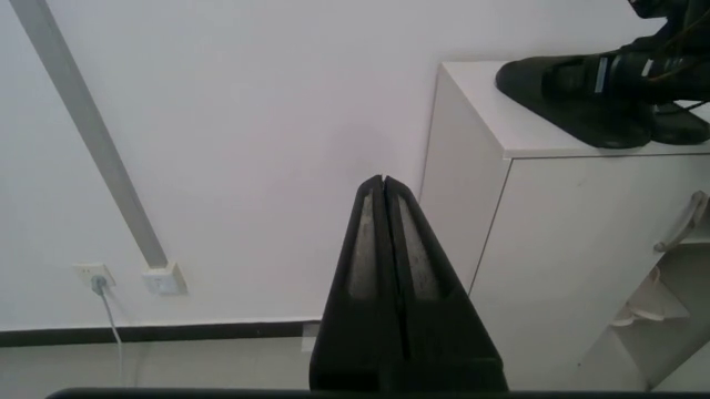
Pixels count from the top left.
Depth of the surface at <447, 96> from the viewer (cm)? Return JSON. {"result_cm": 49.3}
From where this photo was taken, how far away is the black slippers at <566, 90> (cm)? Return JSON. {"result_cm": 37.2}
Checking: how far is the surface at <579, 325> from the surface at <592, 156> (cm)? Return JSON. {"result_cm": 31.7}
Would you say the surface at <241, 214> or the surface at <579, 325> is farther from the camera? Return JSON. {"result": "surface at <241, 214>"}
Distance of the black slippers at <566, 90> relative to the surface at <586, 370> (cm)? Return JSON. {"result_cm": 67.8}
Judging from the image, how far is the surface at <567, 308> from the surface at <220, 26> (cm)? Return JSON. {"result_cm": 60.1}
